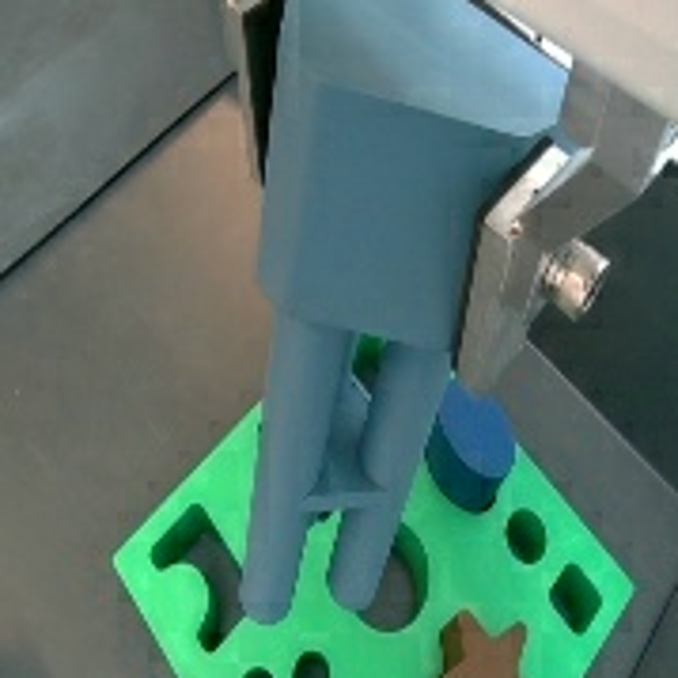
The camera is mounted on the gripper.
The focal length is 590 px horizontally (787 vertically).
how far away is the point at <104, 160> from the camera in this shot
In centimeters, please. 51.4 cm.
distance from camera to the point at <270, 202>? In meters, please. 0.135 m.
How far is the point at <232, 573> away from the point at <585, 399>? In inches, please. 11.3 in.
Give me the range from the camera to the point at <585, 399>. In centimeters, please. 46.3 cm.
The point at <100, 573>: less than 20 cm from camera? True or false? False.
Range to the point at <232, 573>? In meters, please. 0.402 m.
